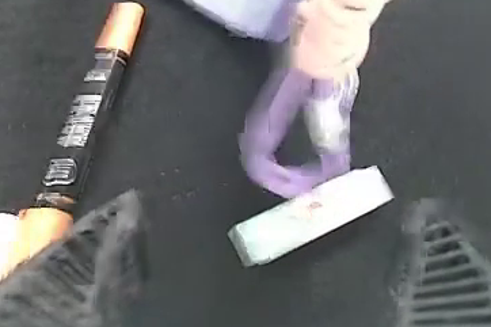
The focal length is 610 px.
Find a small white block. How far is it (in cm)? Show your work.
Location: (312, 216)
Edges: (237, 250), (385, 180)
Span in the image = √((385 - 237)² + (250 - 180)²) = 164 px
Actual span ≈ 6.8 cm
Depth = focal length · actual span / span in the image = 610 · 6.8 / 164 = 25.3 cm
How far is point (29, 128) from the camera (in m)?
0.245
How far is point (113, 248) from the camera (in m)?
0.116
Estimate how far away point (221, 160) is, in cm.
25.6
